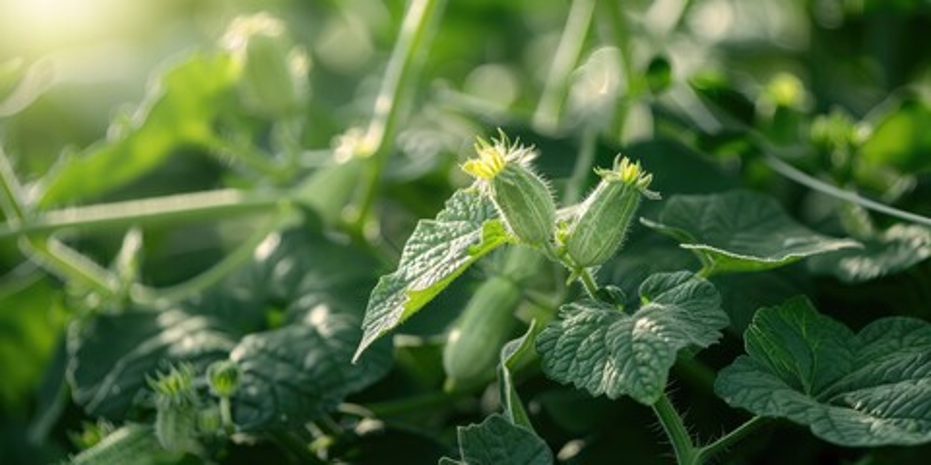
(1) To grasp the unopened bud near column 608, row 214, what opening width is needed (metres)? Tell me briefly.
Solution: Just about 0.016 m.
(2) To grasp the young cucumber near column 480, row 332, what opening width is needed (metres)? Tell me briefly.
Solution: Just about 0.019 m.
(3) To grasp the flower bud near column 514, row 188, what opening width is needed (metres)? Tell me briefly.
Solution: Just about 0.016 m.
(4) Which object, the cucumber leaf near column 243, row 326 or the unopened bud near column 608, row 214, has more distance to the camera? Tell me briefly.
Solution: That's the cucumber leaf.
